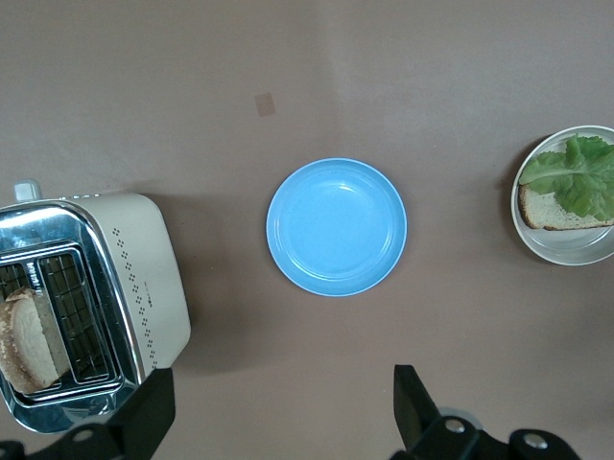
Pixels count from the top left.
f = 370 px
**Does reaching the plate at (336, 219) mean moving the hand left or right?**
Right

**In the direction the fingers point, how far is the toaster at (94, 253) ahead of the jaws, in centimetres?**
20.8 centimetres

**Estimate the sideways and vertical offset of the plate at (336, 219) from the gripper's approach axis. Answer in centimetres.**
Right by 4.8 centimetres; up by 4.9 centimetres

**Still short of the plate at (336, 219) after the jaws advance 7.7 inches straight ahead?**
Yes

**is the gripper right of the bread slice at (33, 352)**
Yes

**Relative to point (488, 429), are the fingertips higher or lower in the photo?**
Higher

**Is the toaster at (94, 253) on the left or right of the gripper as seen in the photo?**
Left

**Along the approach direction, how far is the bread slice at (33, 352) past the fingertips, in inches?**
7.3 inches

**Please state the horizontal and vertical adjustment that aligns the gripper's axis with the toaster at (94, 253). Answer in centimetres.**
Left by 20.6 centimetres; up by 2.4 centimetres

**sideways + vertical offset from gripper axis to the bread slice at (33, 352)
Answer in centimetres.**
Left by 25.8 centimetres; down by 6.9 centimetres

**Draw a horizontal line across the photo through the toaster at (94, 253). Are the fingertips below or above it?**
Below

